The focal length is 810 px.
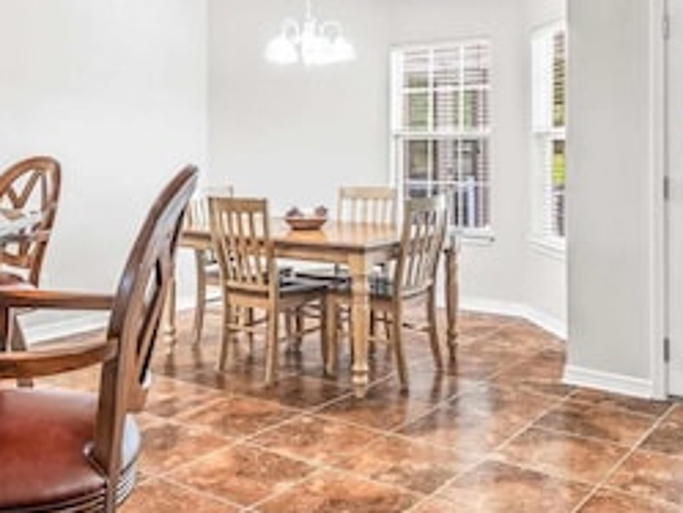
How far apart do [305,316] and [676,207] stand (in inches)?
96.3

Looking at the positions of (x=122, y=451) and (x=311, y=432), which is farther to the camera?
(x=311, y=432)

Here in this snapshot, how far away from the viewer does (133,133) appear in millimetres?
5500

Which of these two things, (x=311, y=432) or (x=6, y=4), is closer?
(x=311, y=432)

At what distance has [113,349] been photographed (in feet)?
4.02

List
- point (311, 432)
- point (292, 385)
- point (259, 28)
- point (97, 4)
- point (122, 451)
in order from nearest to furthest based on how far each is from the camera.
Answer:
point (122, 451), point (311, 432), point (292, 385), point (97, 4), point (259, 28)

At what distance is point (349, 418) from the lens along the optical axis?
3.78 metres

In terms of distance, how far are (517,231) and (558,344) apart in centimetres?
117

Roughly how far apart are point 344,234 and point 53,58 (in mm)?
2161

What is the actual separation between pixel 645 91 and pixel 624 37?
29cm

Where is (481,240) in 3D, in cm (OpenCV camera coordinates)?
(107, -15, 630)

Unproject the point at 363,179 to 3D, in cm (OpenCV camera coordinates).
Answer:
(18, -67, 684)

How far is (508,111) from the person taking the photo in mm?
6052

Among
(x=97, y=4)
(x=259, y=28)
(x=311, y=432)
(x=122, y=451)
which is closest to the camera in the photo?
(x=122, y=451)

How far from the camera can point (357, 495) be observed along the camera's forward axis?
298 centimetres

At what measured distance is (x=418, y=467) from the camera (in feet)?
10.6

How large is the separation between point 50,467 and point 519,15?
5467 mm

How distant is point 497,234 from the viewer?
6.21 metres

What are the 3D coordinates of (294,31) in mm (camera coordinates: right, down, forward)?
(-282, -1355, 4716)

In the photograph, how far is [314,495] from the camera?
2984mm

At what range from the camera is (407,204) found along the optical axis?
420 cm

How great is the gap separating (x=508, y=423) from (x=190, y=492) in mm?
1449

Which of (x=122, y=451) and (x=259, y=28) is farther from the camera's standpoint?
(x=259, y=28)
